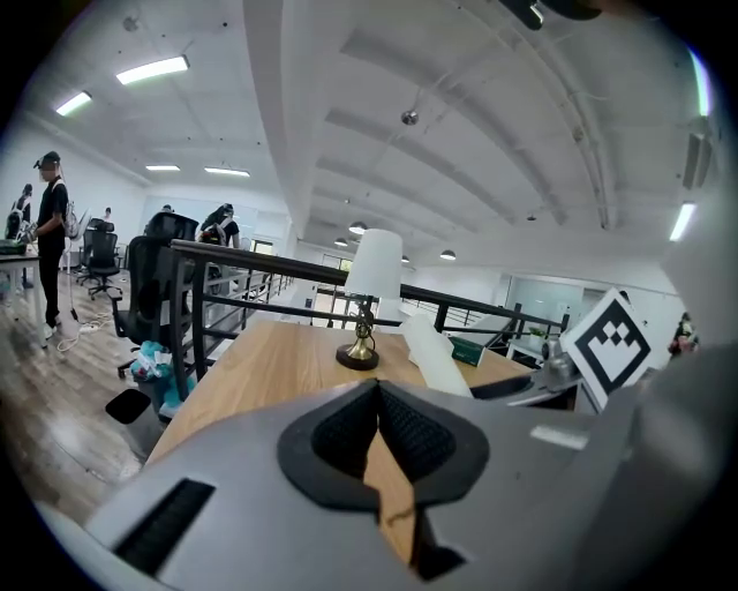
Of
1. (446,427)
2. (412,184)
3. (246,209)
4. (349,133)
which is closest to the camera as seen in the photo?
(446,427)

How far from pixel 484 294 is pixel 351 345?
19.108 ft

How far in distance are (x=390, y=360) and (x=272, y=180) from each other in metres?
5.392

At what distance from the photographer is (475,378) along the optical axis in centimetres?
50.8

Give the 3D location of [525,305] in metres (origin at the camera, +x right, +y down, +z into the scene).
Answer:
(4.951, 0.336, 4.509)

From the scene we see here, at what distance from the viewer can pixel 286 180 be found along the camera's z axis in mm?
2124

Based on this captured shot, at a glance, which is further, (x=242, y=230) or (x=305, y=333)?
(x=242, y=230)

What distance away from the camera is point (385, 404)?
0.305ft

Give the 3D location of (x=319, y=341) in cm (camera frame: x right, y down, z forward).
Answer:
(-17.8, 16.2, 58.3)

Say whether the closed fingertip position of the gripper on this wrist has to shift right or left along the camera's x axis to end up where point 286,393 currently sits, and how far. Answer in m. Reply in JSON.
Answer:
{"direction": "left", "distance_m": 0.173}

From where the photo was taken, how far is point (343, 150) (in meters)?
3.027

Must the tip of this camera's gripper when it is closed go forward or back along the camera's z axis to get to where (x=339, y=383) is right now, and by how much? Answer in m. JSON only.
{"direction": "forward", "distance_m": 0.264}

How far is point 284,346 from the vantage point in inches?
18.83

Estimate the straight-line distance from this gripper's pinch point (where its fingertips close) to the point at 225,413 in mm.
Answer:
286

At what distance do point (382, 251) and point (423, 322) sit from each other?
280 mm

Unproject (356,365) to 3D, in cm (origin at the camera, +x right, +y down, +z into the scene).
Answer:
(-3.8, 19.2, 45.4)

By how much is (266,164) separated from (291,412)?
5.375 m

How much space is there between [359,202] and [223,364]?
5468mm

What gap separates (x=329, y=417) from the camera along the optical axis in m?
0.064

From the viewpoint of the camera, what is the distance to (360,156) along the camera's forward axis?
10.315 ft

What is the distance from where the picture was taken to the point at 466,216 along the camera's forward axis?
4.410 meters

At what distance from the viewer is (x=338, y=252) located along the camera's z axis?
20.225 ft

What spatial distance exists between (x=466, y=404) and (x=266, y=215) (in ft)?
19.971

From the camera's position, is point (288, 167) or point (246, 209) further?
point (246, 209)

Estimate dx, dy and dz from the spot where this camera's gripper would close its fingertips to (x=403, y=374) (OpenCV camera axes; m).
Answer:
(0.086, 0.179, 0.367)

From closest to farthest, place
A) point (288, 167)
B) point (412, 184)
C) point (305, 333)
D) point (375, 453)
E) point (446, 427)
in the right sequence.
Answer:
point (446, 427) → point (375, 453) → point (305, 333) → point (288, 167) → point (412, 184)

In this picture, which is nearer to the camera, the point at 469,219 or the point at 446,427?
the point at 446,427
